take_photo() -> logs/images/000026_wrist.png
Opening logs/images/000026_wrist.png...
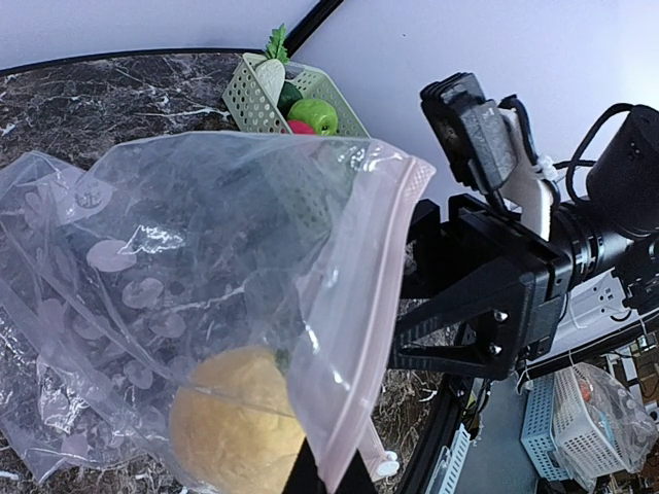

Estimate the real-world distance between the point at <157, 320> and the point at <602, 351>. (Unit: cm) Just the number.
91.2
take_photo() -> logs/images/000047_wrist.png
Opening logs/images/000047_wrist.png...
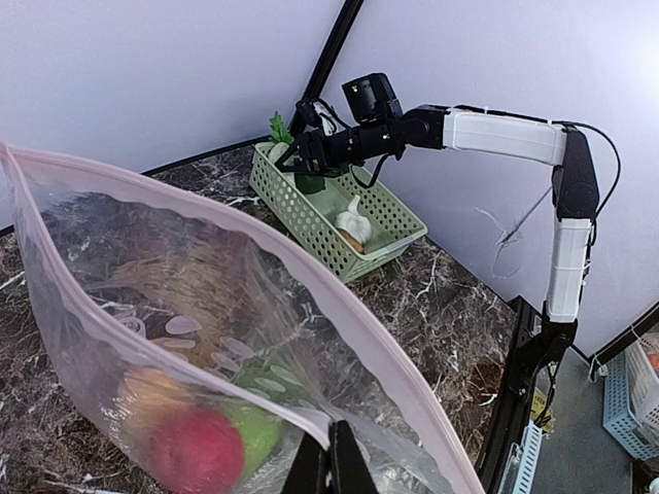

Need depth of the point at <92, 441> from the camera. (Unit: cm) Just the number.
26.6
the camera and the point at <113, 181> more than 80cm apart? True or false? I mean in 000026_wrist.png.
False.
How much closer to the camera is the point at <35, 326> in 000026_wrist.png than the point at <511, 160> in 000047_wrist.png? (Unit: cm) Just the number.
44.7
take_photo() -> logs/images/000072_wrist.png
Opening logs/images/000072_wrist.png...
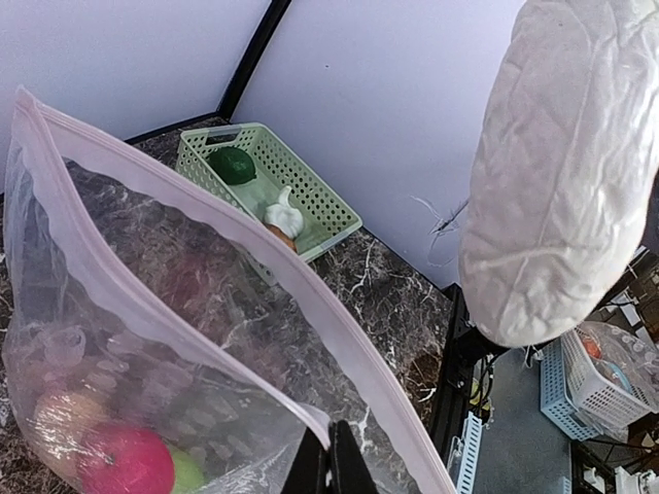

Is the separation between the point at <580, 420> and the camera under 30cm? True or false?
False.
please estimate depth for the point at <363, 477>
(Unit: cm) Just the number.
6.3
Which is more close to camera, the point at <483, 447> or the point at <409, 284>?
point at <483, 447>
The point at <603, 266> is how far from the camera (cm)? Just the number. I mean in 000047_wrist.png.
62.2
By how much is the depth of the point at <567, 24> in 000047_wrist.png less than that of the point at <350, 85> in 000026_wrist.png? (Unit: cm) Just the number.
25.7
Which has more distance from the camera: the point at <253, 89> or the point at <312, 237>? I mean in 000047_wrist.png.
point at <253, 89>
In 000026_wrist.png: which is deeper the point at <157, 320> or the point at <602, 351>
point at <602, 351>
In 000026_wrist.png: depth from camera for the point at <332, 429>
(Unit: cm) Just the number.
7.7
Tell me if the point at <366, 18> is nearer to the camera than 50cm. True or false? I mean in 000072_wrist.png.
False.
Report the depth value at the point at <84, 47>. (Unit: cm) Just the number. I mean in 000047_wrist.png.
33.8
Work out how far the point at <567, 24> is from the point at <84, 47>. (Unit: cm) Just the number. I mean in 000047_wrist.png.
83.2
